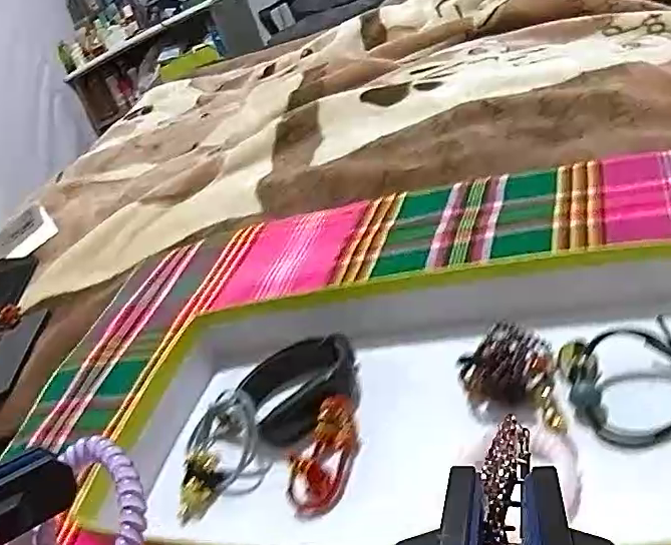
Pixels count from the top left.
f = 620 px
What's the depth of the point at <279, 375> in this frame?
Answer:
32 centimetres
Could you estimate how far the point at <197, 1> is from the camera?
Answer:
248 centimetres
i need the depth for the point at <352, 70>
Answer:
104 centimetres
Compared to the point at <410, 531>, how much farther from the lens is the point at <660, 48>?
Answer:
48 centimetres
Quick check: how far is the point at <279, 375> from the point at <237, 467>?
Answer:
5 centimetres
